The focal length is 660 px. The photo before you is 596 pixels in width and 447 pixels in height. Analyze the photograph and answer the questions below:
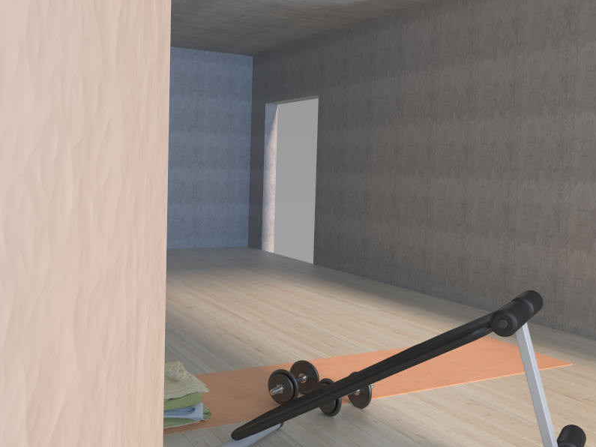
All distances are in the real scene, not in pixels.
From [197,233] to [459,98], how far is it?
4.69 metres

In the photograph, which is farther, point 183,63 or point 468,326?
point 183,63

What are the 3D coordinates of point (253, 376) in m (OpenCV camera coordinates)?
(-0.25, 0.84, 3.69)

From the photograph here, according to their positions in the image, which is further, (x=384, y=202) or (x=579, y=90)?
(x=384, y=202)

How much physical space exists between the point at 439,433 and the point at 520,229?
277cm

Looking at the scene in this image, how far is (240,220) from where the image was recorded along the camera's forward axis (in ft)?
31.9

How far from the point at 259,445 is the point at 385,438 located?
55cm

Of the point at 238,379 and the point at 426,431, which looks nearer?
the point at 426,431

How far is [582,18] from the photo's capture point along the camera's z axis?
4796 mm

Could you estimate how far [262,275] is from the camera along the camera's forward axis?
23.5 feet

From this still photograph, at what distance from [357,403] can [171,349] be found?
1.41 m

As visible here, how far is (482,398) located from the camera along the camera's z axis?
345 cm

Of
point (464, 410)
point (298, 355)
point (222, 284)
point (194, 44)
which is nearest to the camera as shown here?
point (464, 410)

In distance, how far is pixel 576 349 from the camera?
14.7 feet

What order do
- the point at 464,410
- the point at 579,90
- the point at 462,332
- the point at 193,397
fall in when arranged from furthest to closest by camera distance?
1. the point at 579,90
2. the point at 464,410
3. the point at 193,397
4. the point at 462,332

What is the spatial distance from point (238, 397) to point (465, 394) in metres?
1.19

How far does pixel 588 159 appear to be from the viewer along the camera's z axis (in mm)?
4779

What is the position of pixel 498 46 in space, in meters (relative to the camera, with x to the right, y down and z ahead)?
(1.67, -1.46, 5.49)

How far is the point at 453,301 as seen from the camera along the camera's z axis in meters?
6.02

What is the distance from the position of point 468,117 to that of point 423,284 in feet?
5.39

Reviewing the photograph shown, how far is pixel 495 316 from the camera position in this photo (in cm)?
201

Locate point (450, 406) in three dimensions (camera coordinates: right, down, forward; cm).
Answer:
(76, 91, 333)

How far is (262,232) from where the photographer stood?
940 centimetres
